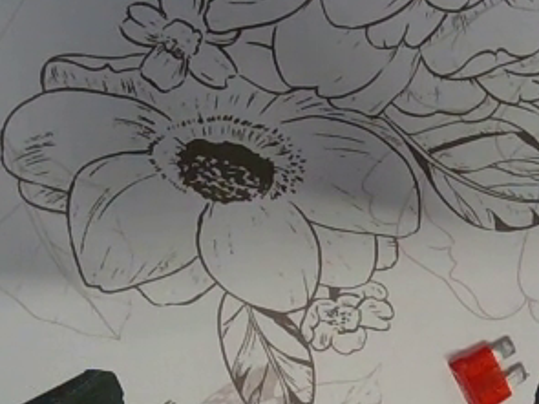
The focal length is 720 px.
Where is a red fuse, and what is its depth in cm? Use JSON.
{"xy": [475, 370], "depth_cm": 20.3}
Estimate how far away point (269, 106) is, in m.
0.17
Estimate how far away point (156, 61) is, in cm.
16.1
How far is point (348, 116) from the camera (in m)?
0.17
